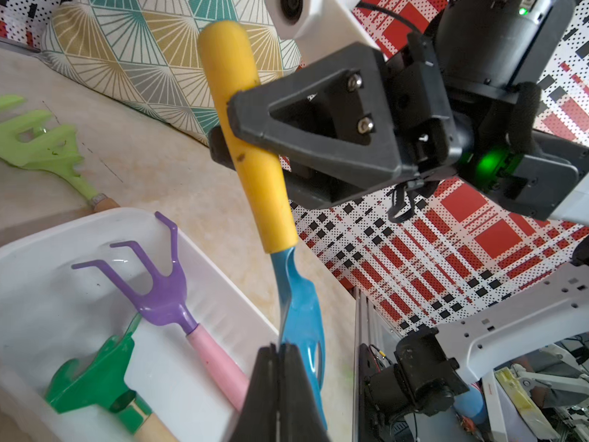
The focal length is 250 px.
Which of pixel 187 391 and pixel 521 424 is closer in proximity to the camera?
pixel 187 391

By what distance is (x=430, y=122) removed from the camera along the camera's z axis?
0.413ft

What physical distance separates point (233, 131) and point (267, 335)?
0.732 feet

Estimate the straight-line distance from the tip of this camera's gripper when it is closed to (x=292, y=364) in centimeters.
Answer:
1.6

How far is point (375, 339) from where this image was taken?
0.60 metres

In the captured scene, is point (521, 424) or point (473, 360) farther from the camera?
point (521, 424)

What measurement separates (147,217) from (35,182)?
0.13m

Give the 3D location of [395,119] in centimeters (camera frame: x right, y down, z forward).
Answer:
(5.0, -4.7, 12.7)

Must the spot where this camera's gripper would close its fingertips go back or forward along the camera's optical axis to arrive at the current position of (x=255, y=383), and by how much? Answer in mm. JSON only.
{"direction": "back", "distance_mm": 22}

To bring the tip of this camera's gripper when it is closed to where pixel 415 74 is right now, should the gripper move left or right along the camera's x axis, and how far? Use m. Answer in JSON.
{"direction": "right", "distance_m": 0.064}

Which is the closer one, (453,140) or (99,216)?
(453,140)

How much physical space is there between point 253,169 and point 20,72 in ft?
1.48

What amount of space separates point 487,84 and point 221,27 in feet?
0.56

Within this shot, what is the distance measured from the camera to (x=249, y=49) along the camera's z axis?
0.11 meters

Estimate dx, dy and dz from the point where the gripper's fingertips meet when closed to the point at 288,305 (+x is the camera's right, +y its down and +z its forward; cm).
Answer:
(0.4, -1.4, 1.7)

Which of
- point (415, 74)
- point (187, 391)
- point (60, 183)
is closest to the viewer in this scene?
point (415, 74)

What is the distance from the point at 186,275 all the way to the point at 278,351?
21.0 centimetres

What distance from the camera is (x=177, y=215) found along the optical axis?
368mm

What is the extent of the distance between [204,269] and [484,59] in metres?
0.28

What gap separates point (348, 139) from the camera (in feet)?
0.42

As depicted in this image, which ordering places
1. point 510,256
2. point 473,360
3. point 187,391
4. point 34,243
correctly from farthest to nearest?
point 510,256 > point 473,360 > point 187,391 > point 34,243

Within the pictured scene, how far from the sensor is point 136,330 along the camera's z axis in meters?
0.22

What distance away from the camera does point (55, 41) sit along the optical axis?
0.35 meters

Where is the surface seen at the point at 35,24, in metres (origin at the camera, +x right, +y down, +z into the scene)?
(-0.435, -0.308, 0.381)

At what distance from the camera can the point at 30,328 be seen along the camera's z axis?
6.67 inches

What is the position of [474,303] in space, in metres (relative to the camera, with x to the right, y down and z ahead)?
(0.466, 0.202, 0.685)

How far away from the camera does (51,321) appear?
18.1 centimetres
